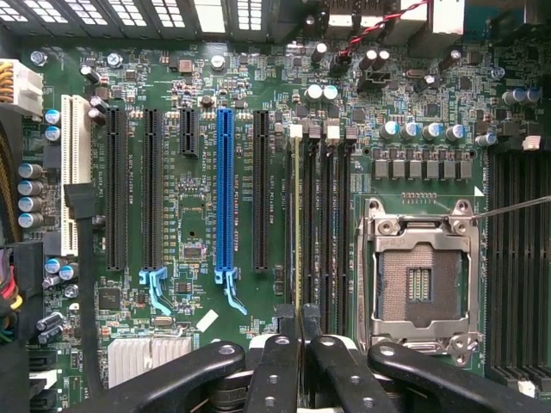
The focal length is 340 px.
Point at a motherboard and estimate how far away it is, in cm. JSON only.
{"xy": [264, 176], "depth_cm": 19.2}
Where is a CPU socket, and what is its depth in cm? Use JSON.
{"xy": [422, 257], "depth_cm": 20.3}
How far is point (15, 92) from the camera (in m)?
0.169
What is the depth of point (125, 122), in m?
0.189
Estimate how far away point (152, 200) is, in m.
0.192
